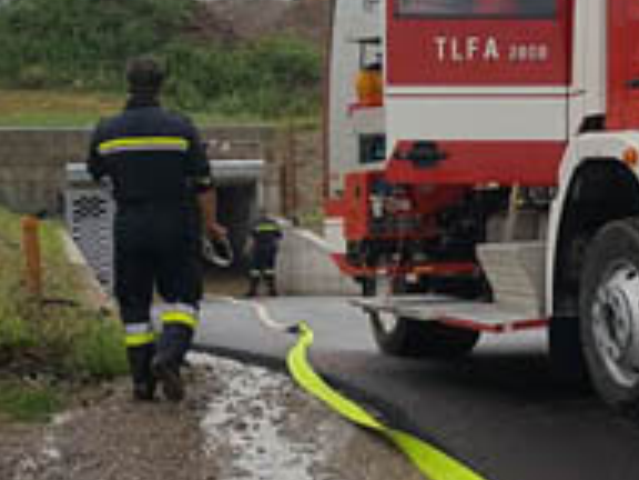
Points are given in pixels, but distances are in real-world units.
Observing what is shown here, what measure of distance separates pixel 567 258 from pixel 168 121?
7.50ft

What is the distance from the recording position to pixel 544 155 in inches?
299

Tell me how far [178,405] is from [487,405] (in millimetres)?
1633

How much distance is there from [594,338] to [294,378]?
92.0 inches

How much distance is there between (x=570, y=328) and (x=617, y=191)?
3.13ft

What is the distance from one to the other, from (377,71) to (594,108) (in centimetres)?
223

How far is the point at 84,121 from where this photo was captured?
35878 millimetres

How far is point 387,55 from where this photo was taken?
7868 mm

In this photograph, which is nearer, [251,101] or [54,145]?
[54,145]

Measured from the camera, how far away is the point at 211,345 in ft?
34.2

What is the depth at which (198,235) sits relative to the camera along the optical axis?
7.91 meters

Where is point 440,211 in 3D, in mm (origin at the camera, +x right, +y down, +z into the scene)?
(732, -169, 8535)

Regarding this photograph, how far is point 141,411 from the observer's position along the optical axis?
7323mm

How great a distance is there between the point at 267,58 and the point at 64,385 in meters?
37.4

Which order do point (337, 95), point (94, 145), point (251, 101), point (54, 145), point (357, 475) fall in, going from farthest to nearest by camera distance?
point (251, 101) > point (54, 145) > point (337, 95) > point (94, 145) > point (357, 475)

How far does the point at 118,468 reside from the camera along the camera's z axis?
241 inches

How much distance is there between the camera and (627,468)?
5929 millimetres

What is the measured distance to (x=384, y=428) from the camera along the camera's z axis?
6.98 meters

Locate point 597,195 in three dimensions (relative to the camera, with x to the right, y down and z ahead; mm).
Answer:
(1367, -221, 6941)

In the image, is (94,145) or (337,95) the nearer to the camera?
(94,145)

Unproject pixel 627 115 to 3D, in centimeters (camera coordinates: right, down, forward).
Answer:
(146, -59, 670)

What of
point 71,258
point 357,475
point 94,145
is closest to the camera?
point 357,475
